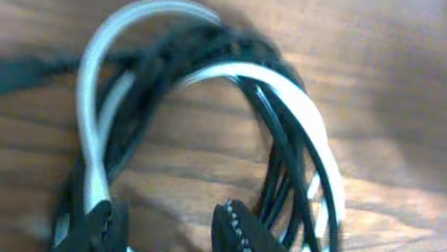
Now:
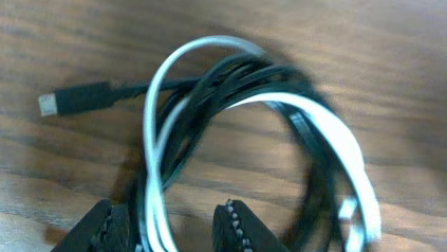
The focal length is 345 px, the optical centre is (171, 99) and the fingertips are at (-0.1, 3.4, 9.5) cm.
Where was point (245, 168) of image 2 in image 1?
[201, 149]
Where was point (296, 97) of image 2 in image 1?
[259, 71]
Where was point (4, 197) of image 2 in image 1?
out of view
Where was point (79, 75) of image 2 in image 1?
[2, 48]
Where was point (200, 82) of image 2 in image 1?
[147, 55]
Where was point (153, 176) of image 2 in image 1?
[95, 167]
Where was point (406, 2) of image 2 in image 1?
out of view
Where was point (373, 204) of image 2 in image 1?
[338, 182]
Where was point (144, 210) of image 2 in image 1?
[84, 203]
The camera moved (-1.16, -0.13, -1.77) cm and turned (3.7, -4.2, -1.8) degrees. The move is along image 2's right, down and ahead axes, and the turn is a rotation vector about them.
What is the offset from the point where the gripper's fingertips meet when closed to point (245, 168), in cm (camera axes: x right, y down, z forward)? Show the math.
Match in image 1: (201, 149)
Lens distortion: small
Without the rotation = (201, 149) rotated by (-3.7, 4.2, 1.8) degrees = (225, 174)
Shift in x = 225 - 245 = -20 px
Pixels from centre = 225 - 171 = 54 px
Depth = (focal length * move right - pixels from centre * move ahead) / shift = (345 * (-1.16) - 54 * (-1.77)) / (-20) = (-400.2 - (-95.58)) / (-20) = -304.62 / (-20) = 15.2 cm
Right of the camera = (x - centre x) * depth / focal length = (245 - 171) * 15.2 / 345 = 3.3 cm
Down from the camera = (y - centre y) * depth / focal length = (168 - 99) * 15.2 / 345 = 3.0 cm
From the fingertips = (right, down, depth) - fingertips = (3.3, 3.0, 15.2) - (-0.1, 3.4, 9.5) = (3.4, -0.4, 5.7) cm
Would the fingertips close on that exact spot? no
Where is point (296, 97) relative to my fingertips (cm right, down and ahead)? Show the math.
Match in image 1: (259, 71)
Lens distortion: small
Without the rotation = (259, 71) rotated by (-3.7, 4.2, 1.8) degrees = (287, 96)
Shift in x = 287 - 296 = -9 px, too small to triangulate
Estimated depth ≈ 16.3 cm
Right of the camera = (x - centre x) * depth / focal length = (296 - 171) * 16.3 / 345 = 5.9 cm
Down from the camera = (y - centre y) * depth / focal length = (97 - 99) * 16.3 / 345 = -0.1 cm
From the fingertips = (right, down, depth) - fingertips = (5.9, -0.1, 16.3) - (-0.1, 3.4, 9.5) = (6.0, -3.5, 6.8) cm
Would the fingertips close on that exact spot? no
